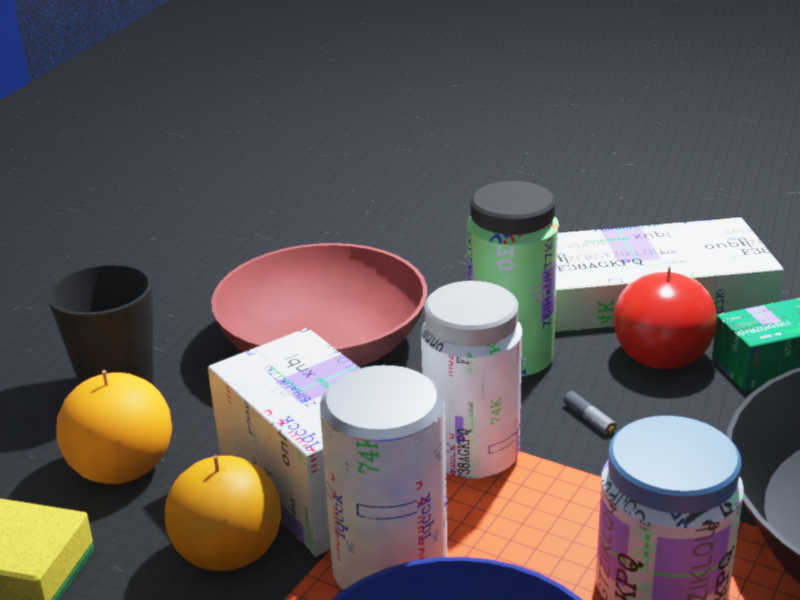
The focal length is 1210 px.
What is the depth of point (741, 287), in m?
0.92
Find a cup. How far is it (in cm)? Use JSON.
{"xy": [107, 330], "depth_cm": 81.3}
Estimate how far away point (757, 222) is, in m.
1.07
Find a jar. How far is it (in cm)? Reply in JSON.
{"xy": [668, 512], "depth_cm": 61.1}
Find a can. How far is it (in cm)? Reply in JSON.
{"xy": [383, 470], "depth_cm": 62.2}
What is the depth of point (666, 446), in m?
0.64
